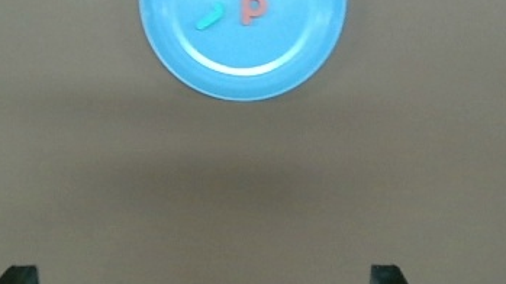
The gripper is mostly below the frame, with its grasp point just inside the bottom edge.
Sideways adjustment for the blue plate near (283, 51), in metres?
It's 0.051 metres to the right.
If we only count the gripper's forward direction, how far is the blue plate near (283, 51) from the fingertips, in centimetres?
It's 40.2 centimetres.
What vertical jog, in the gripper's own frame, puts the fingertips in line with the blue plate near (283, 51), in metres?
Shift 0.041 metres up.
